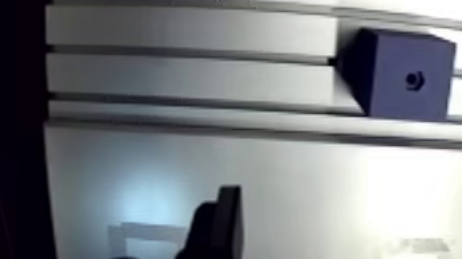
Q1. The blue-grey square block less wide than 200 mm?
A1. yes

